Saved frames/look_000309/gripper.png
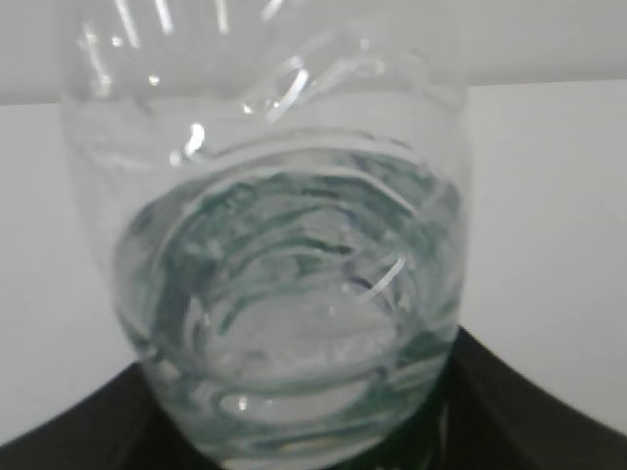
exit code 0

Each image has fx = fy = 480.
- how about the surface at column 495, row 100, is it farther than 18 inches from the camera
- no
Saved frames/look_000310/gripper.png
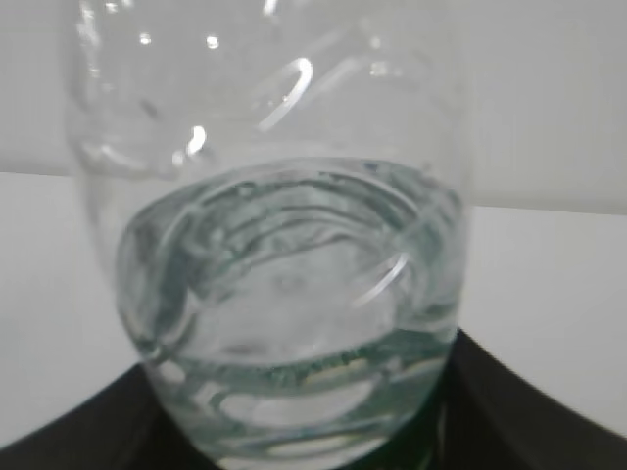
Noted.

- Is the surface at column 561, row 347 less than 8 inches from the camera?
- no
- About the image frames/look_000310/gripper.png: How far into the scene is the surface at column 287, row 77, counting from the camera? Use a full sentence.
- The surface at column 287, row 77 appears at a camera distance of 15.7 inches.
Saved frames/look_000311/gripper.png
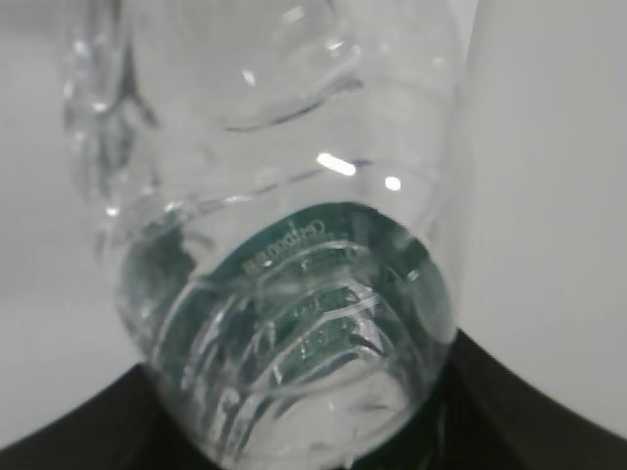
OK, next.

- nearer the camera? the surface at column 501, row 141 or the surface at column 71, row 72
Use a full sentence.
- Comparing the surface at column 501, row 141 and the surface at column 71, row 72, the smaller distance from the camera belongs to the surface at column 71, row 72.
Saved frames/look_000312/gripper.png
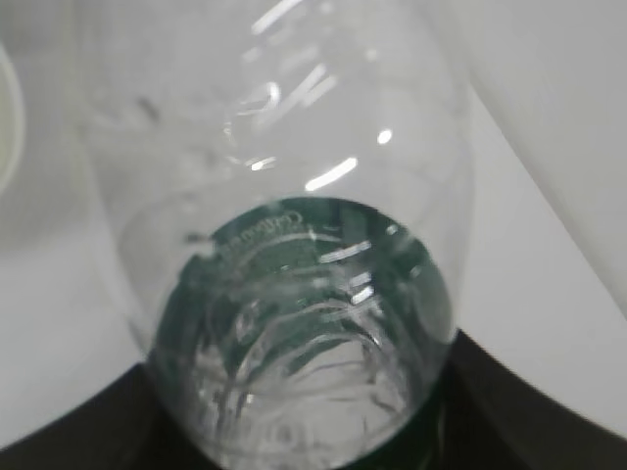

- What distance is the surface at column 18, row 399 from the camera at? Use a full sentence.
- The range from the camera to the surface at column 18, row 399 is 8.4 inches.
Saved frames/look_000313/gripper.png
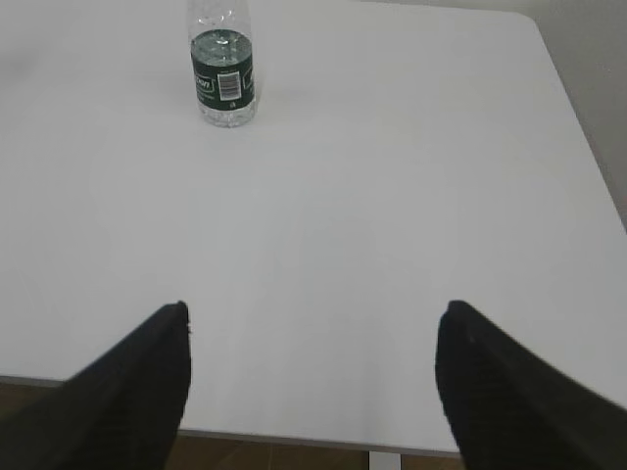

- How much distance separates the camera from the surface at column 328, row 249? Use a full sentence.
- The range from the camera to the surface at column 328, row 249 is 15.2 inches.
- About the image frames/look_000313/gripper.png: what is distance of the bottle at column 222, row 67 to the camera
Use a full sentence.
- The camera is separated from the bottle at column 222, row 67 by 16.4 inches.
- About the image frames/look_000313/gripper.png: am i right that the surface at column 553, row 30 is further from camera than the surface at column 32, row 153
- yes
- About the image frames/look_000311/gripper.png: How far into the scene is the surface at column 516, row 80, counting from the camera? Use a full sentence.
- In camera coordinates, the surface at column 516, row 80 has a depth of 11.9 inches.
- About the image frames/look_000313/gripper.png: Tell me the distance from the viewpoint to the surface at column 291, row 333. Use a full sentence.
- The z-distance from the camera to the surface at column 291, row 333 is 13.4 inches.
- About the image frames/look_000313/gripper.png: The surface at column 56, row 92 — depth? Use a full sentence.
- The surface at column 56, row 92 appears at a camera distance of 18.9 inches.
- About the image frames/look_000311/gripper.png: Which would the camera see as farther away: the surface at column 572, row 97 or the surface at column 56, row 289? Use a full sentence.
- Of the surface at column 572, row 97 and the surface at column 56, row 289, the one sitting further away is the surface at column 572, row 97.
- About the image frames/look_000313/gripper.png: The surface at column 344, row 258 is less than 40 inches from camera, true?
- yes
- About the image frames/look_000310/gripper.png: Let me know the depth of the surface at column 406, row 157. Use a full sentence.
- The surface at column 406, row 157 sits 16.6 inches from the camera.
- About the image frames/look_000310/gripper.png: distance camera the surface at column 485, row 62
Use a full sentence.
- The depth of the surface at column 485, row 62 is 14.8 inches.
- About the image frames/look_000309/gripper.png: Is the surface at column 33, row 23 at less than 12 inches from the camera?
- no
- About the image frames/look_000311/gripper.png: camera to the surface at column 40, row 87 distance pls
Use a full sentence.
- The camera sees the surface at column 40, row 87 at a depth of 8.9 inches.
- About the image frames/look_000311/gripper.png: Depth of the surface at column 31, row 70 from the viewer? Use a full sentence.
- From the lens, the surface at column 31, row 70 is about 8.7 inches away.
